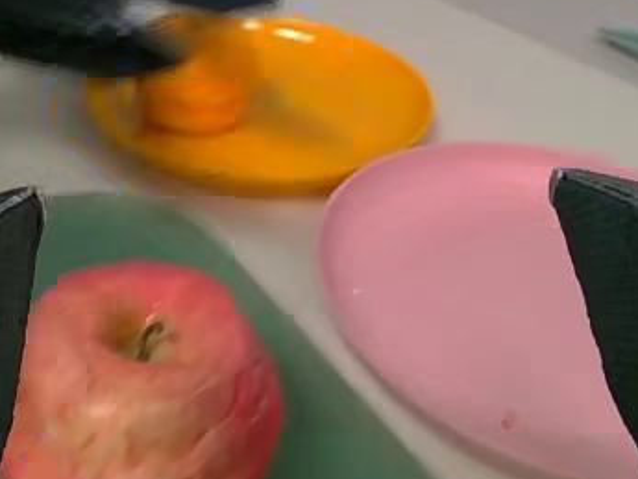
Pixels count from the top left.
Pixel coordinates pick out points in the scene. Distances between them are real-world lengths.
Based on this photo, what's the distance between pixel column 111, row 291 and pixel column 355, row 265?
Around 5.8 in.
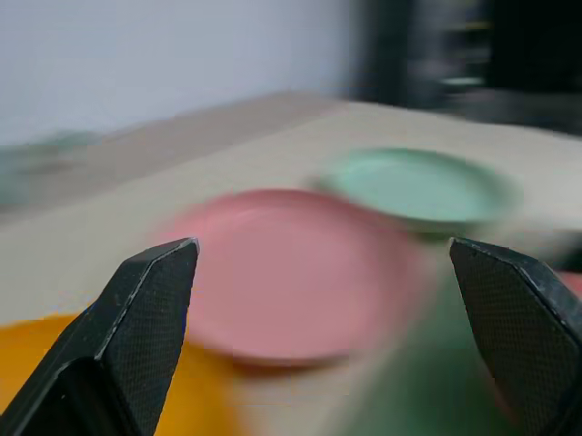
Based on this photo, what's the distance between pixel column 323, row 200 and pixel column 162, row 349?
Around 10.6 in.
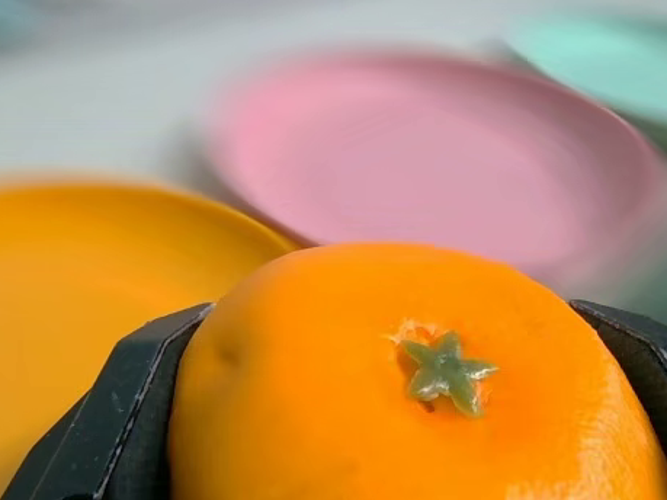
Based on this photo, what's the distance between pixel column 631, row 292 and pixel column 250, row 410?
Around 7.5 in.
